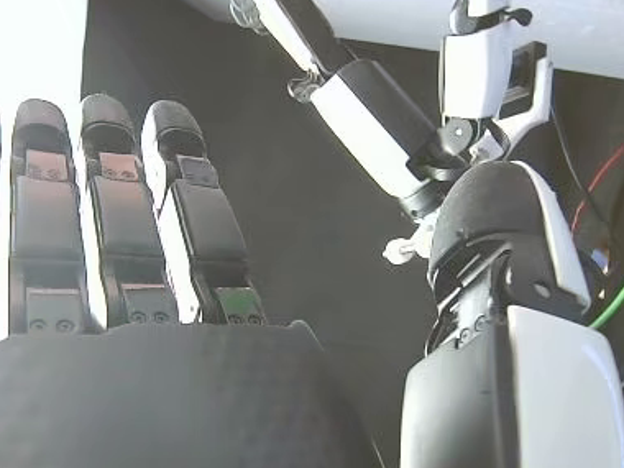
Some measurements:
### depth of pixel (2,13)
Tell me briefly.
Close to 55.3cm.

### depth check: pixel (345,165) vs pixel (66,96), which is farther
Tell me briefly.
Pixel (345,165) sits farther back.

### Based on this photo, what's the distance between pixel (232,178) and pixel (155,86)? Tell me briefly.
It's about 22.7cm.

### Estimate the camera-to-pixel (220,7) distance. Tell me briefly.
Roughly 89.5cm.

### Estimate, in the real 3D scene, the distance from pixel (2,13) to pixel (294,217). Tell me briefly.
~61.7cm

